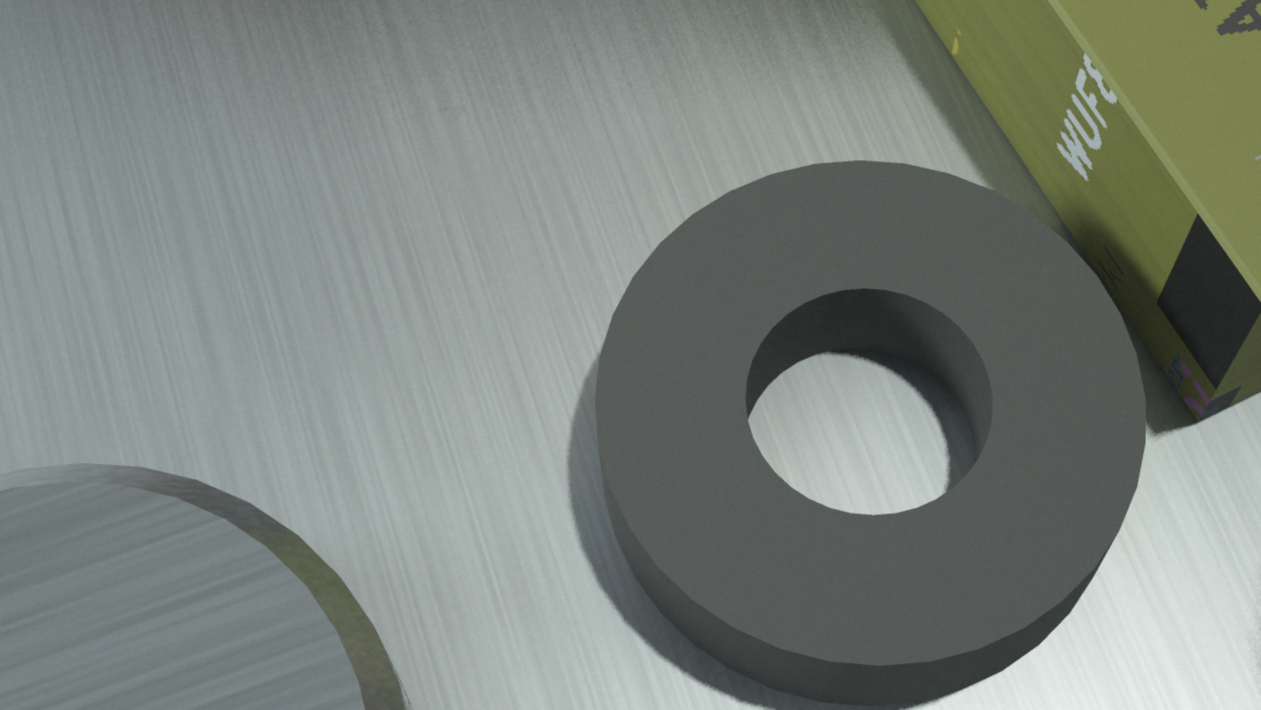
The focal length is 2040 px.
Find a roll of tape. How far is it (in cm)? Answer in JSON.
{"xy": [924, 306], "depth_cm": 27.1}
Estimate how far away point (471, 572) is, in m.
0.276
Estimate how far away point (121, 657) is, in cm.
23.6
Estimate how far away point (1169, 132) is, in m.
0.258
